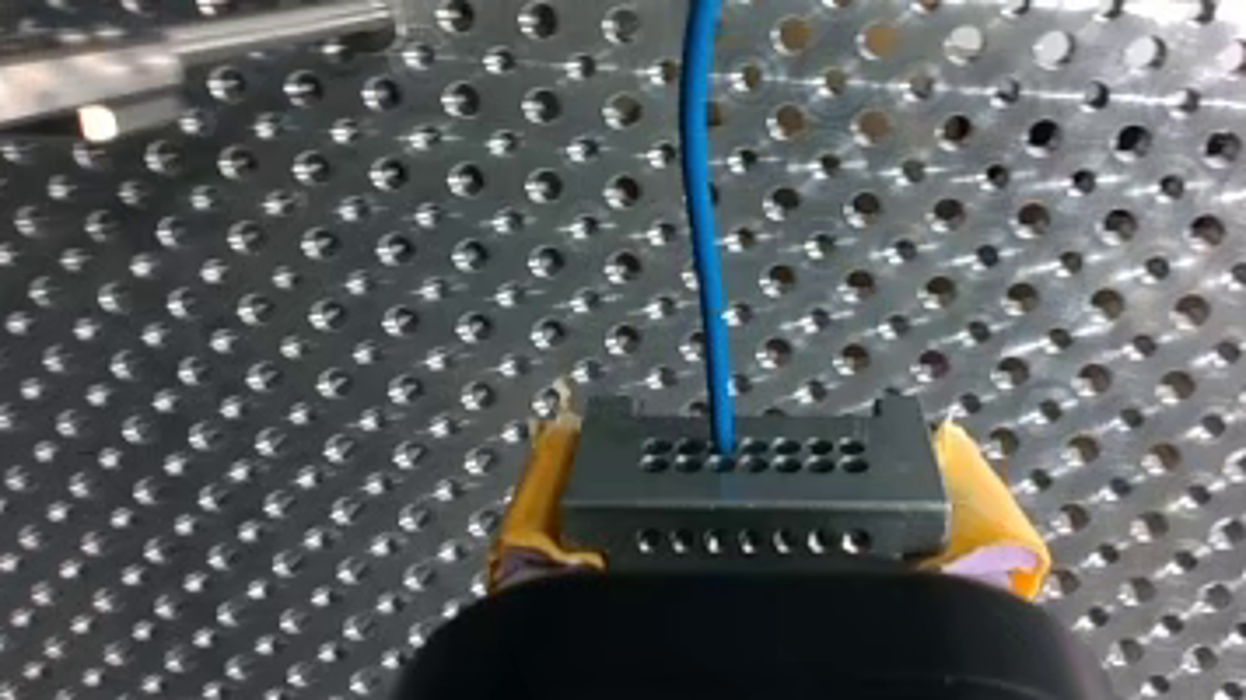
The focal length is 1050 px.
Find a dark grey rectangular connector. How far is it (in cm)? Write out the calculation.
Pixel: (824, 495)
Edge pixels: (568, 484), (939, 480)
Size in the image = √((939 − 568)² + (484 − 480)²) = 371 px
Actual size ≈ 4.0 cm
Distance = focal length × actual size ÷ size in the image = 1050 × 4.0 ÷ 371 = 11.3 cm
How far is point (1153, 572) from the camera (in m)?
0.28
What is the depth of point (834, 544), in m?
0.11
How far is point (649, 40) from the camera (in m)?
0.25
